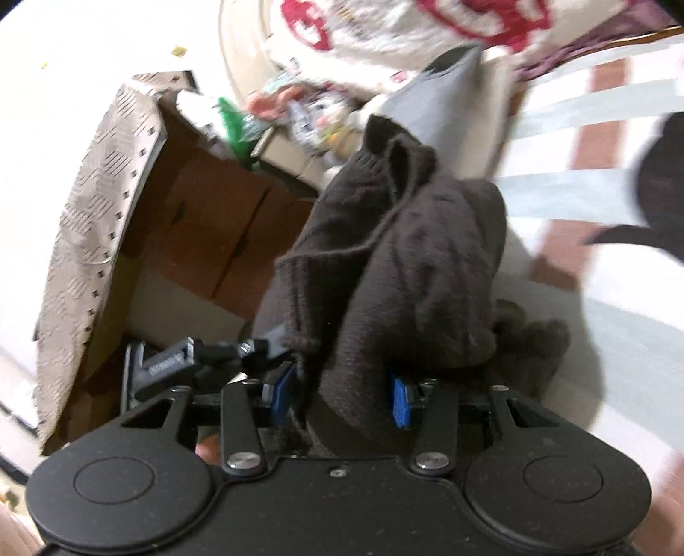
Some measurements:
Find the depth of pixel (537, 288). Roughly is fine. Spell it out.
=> ten inches
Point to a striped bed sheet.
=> (599, 342)
